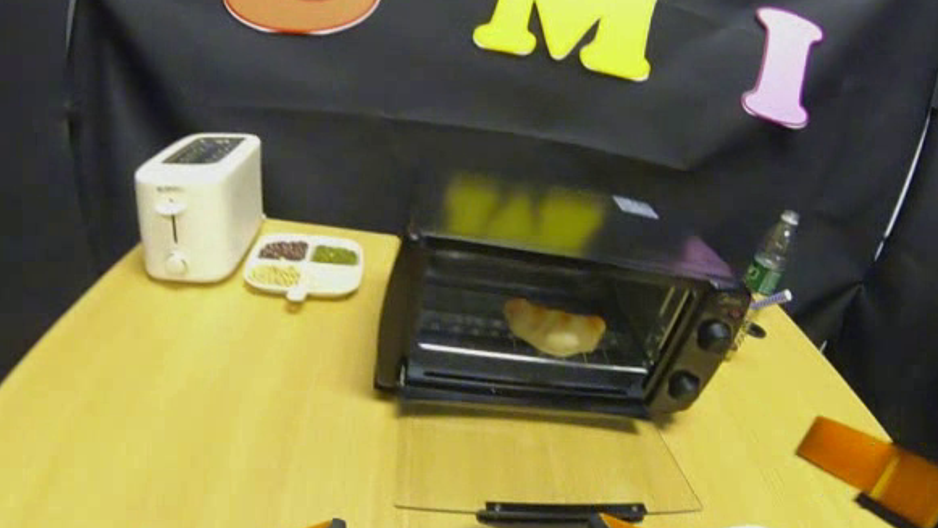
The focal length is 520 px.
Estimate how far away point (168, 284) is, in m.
0.53
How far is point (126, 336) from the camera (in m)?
0.44
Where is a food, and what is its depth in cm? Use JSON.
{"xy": [554, 325], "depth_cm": 47.5}
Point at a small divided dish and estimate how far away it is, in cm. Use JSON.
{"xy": [304, 265], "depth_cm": 60.9}
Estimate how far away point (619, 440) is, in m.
0.48
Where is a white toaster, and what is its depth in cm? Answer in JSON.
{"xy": [199, 204], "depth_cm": 48.7}
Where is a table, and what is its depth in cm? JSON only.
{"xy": [181, 446], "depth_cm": 35.5}
